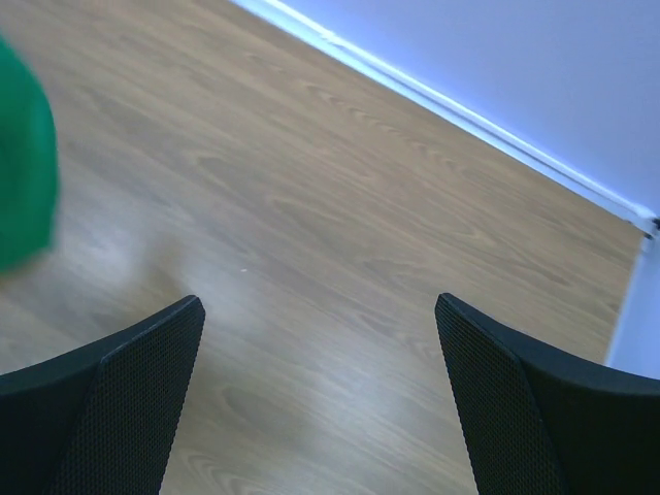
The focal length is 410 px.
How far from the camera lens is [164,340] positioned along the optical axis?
117mm

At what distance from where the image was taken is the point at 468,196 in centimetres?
53.1

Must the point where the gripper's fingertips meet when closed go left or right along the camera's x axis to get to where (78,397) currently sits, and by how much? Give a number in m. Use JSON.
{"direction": "left", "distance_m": 0.044}

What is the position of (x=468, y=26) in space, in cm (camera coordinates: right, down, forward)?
(16.4, -27.0, 48.6)

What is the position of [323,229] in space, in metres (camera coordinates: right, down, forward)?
(-0.011, -0.025, 0.491)

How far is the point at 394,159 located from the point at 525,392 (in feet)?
1.57

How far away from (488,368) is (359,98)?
51.4cm

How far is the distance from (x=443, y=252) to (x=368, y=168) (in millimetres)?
142

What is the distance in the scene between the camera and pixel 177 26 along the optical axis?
55.6 cm

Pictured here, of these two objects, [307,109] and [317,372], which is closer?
[317,372]

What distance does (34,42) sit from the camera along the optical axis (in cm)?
52.0

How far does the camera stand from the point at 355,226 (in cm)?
49.8

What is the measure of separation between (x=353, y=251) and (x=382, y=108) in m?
0.21

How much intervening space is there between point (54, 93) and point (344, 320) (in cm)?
45.5

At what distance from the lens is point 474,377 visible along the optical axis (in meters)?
0.11

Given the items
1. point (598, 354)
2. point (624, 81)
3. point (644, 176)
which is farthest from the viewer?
point (644, 176)

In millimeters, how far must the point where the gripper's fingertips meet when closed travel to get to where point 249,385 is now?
314

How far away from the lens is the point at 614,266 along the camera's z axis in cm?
52.7

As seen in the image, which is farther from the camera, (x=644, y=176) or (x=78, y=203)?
(x=644, y=176)

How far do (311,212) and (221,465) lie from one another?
0.946 ft

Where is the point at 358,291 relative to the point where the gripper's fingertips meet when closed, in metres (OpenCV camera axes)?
(0.036, 0.028, 0.324)

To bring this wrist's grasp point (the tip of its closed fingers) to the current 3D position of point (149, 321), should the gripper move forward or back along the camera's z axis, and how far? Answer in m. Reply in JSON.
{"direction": "back", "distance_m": 0.032}

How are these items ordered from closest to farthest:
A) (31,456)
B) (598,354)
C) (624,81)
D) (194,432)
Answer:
(31,456)
(194,432)
(624,81)
(598,354)

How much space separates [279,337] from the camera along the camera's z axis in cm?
44.6

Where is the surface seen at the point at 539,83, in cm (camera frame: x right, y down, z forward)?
(25.7, -20.7, 49.8)

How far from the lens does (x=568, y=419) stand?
66 mm

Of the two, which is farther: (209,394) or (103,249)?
(103,249)
